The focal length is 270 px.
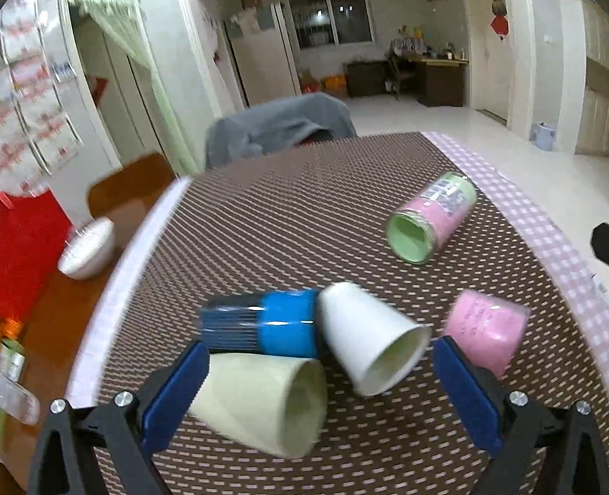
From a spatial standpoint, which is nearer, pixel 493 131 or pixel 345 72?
pixel 493 131

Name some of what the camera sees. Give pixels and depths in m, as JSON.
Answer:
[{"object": "table", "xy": [362, 476], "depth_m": 0.156}, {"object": "blue cup", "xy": [268, 324], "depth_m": 0.216}, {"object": "pale green cup", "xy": [259, 403], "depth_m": 0.154}, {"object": "white cup", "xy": [368, 340], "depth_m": 0.188}]

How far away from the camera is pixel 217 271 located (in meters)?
0.374

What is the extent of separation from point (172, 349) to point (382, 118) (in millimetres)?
3341

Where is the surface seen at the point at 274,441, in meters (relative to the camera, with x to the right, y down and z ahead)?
(-0.022, 0.130, 0.149)

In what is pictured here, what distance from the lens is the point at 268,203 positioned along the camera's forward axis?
0.482 m

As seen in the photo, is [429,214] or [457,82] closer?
[429,214]

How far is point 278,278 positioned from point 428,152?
0.430m

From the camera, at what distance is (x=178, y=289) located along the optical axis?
1.199 feet

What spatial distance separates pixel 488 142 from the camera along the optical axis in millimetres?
2117

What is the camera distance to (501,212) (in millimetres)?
344

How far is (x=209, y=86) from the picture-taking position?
1.817m

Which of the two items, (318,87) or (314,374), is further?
(318,87)

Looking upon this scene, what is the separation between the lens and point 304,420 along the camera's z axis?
193 millimetres

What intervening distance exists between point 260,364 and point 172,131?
7.545 ft

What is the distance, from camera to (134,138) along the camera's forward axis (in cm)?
180.8

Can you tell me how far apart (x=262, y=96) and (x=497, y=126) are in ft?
9.967

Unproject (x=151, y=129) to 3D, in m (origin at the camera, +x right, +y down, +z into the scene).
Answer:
(-1.274, -0.993, 1.844)
